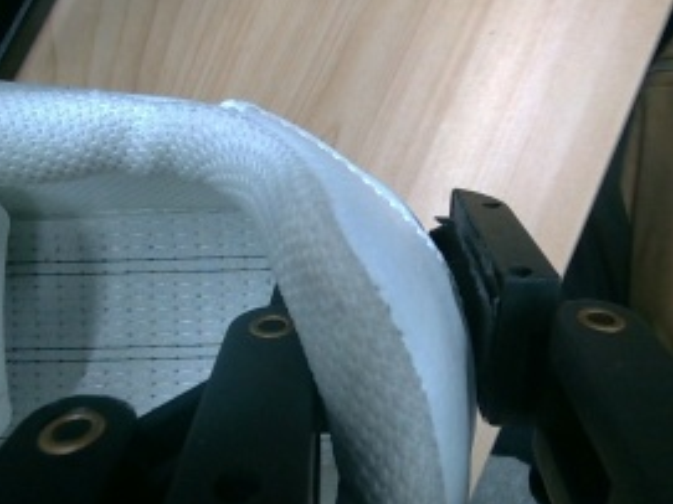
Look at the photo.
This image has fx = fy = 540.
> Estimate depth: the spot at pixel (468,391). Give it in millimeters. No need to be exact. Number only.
83
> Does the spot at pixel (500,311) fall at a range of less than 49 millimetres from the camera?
nope
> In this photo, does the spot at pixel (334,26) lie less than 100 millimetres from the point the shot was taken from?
nope
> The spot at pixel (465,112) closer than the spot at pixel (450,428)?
nope
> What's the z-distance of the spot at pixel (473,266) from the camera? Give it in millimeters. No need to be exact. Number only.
95
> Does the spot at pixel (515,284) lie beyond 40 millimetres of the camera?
yep
